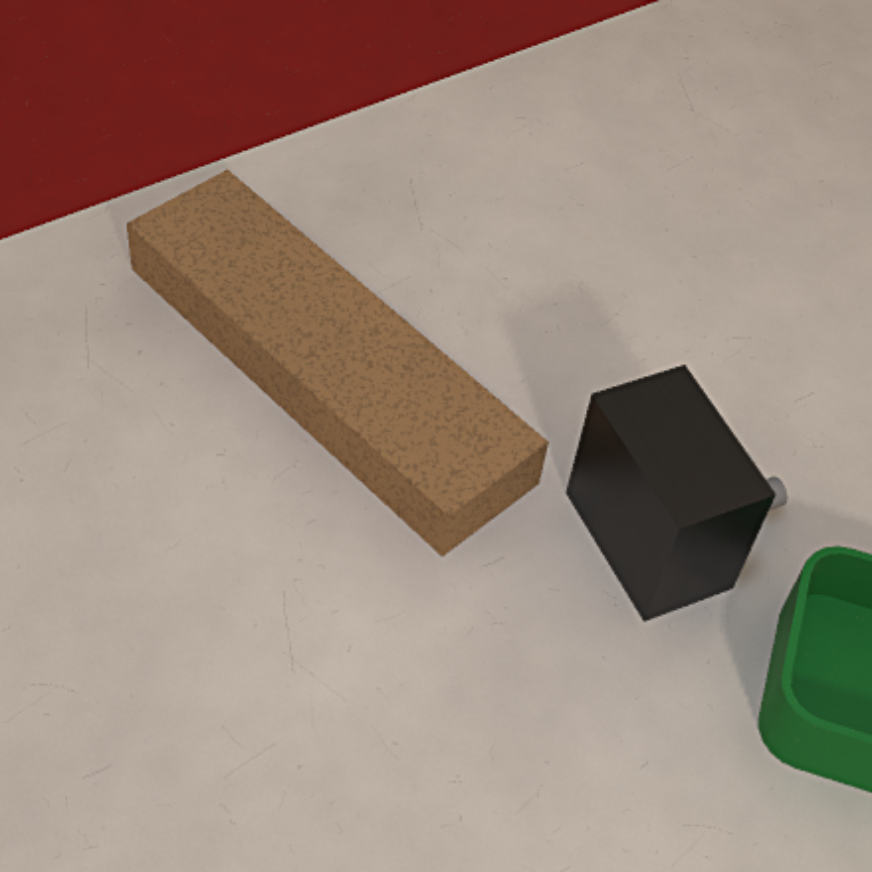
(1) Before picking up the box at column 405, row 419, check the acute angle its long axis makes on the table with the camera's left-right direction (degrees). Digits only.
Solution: 46
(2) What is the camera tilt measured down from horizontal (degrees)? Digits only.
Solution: 52
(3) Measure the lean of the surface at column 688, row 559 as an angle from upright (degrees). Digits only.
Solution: 0
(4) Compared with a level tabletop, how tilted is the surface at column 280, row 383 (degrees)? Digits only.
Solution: 90
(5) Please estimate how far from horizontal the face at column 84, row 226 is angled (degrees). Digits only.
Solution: 0
